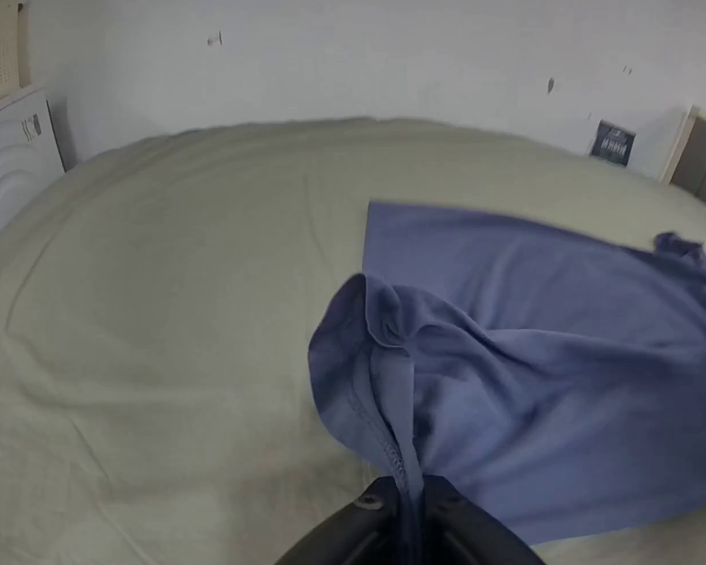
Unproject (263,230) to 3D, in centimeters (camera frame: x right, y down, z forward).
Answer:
(-9.8, -5.8, 35.2)

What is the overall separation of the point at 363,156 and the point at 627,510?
1.866 feet

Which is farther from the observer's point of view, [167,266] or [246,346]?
[167,266]

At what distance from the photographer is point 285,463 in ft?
0.545

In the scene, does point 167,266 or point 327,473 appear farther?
point 167,266

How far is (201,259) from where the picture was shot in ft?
1.038

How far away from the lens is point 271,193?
0.423 metres

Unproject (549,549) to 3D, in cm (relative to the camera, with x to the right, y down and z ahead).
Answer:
(10.4, 14.5, 11.3)

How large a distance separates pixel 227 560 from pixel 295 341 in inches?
6.01

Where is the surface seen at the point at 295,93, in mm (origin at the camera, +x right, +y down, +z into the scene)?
(-182, -546, 850)

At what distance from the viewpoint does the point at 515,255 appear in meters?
0.306

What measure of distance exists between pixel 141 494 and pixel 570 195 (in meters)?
0.666

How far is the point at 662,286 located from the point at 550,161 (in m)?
0.453

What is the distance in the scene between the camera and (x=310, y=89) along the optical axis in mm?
843

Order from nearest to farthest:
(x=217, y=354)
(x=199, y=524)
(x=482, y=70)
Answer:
(x=199, y=524) → (x=217, y=354) → (x=482, y=70)

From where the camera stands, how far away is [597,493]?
5.12 inches

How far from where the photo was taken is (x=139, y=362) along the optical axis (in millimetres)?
222

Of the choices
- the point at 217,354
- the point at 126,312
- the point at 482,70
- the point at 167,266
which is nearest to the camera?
the point at 217,354

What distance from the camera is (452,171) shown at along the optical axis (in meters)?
0.495

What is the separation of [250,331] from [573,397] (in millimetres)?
242

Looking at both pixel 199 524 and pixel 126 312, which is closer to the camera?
pixel 199 524

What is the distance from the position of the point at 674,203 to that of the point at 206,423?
1.068 metres

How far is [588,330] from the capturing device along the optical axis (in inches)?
9.00
